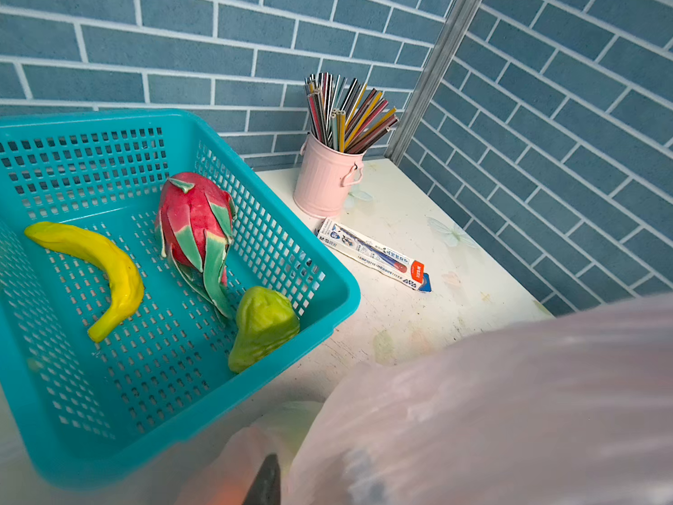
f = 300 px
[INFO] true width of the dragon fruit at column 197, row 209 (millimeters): 76
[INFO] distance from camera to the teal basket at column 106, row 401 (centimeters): 27.5
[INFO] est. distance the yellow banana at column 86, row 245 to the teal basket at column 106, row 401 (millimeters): 159
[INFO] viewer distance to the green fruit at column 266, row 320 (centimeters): 30.0
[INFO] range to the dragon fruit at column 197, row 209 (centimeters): 33.0
